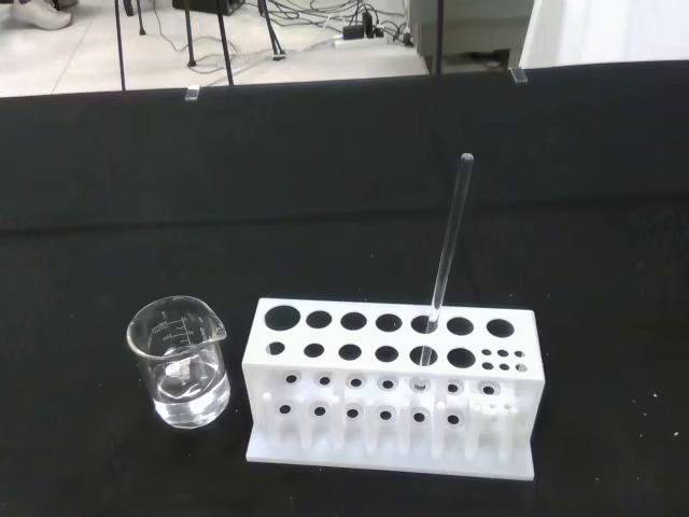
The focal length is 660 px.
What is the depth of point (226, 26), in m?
2.955
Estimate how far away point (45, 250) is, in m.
0.740
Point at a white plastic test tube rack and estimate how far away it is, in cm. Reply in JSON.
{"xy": [342, 395], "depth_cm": 52.0}
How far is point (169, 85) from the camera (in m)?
2.569
